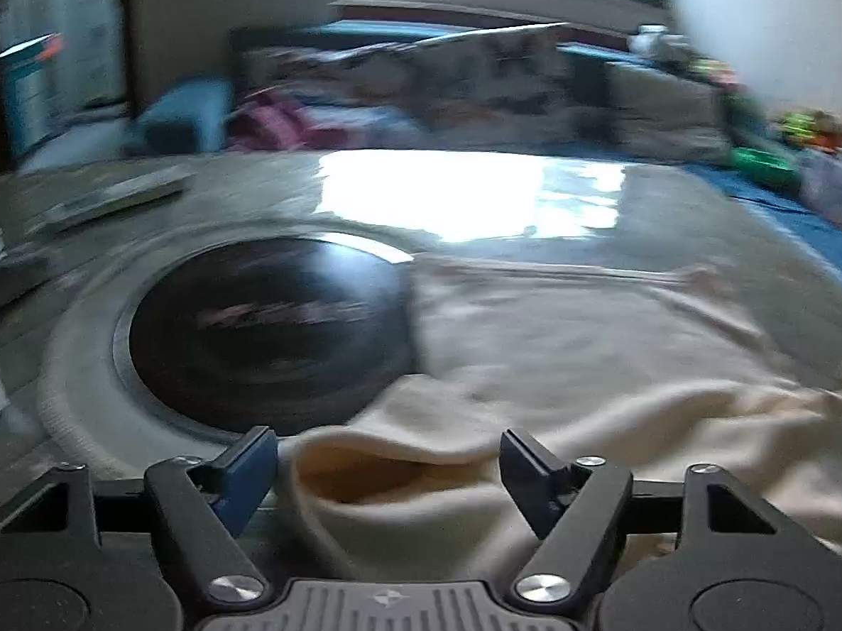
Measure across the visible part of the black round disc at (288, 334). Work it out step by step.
Actual span ≈ 20.0 cm
Endpoints: (128, 344), (412, 328)
Span in the image = sqrt((412 - 128)^2 + (344 - 328)^2) = 284 px
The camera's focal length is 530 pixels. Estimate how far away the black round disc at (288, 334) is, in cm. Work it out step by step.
Depth = focal length * actual span / span in the image = 530 * 20.0 / 284 = 37.3 cm
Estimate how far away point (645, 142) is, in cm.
192.8
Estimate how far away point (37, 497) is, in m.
0.076
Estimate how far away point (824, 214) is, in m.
1.537
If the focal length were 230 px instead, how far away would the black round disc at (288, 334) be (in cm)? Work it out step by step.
Depth = focal length * actual span / span in the image = 230 * 20.0 / 284 = 16.2 cm
